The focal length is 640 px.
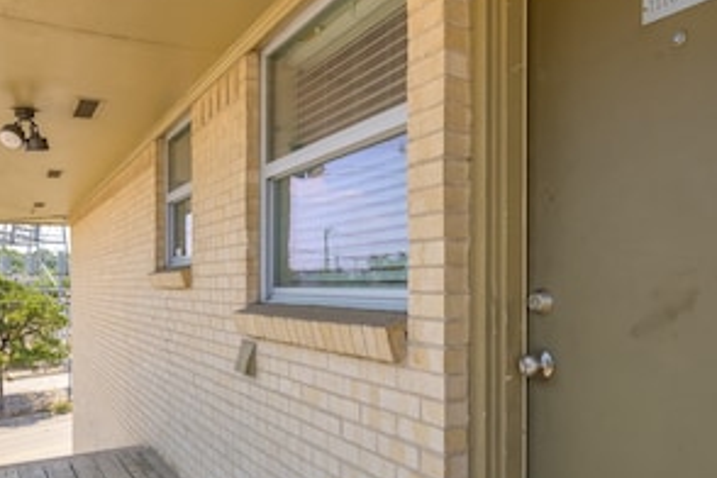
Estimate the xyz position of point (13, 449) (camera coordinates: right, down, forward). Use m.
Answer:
(-9.20, 5.67, 16.59)

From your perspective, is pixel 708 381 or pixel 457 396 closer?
pixel 708 381

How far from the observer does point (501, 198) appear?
1.67 m

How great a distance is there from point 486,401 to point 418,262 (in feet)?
1.35

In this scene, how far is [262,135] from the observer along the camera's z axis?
2969mm

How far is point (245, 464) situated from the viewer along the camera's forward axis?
2.88 metres

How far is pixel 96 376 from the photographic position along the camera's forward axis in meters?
7.80

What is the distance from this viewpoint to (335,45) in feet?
8.28

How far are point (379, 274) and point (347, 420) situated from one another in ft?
1.62

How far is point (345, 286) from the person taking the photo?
7.84ft

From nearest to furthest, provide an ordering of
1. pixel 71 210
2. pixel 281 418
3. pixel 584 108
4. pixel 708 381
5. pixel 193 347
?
pixel 708 381
pixel 584 108
pixel 281 418
pixel 193 347
pixel 71 210

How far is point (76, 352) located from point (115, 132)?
609cm

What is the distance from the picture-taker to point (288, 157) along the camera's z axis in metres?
2.78

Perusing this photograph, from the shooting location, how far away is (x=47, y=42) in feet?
9.73

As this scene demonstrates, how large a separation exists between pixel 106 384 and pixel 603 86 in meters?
6.75

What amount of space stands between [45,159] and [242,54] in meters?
3.38

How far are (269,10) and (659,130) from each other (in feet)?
5.85

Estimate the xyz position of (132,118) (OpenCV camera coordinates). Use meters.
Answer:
(-1.50, -0.78, 4.31)

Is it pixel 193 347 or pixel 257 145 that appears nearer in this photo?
pixel 257 145

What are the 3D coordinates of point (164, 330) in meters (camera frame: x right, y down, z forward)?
(-1.35, 0.65, 4.40)

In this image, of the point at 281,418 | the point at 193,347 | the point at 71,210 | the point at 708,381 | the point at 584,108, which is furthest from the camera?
the point at 71,210

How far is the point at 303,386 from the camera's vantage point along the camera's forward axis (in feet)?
7.75
